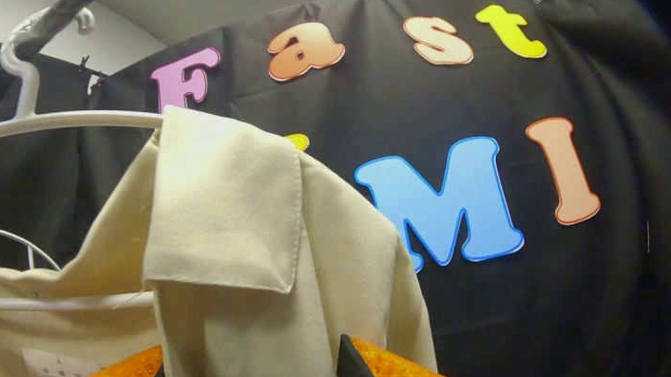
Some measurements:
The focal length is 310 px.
What distance separates the point at (232,73) from the camera in m? -> 0.808 m
i need the depth for the point at (175,160)
[m] -> 0.104 m
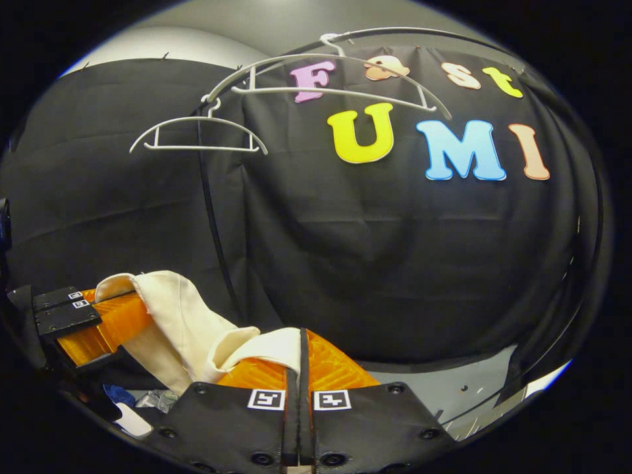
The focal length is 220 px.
What distance separates the point at (428,244) from the camera in m? -> 0.642 m
i need the depth for the point at (185,203)
[m] -> 0.670 m
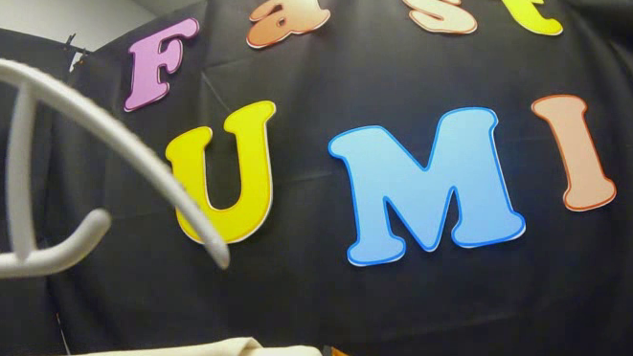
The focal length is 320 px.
What distance separates the point at (496,21) from the camera in m? -> 0.584 m
i need the depth for the point at (446,122)
[m] -> 0.534 m
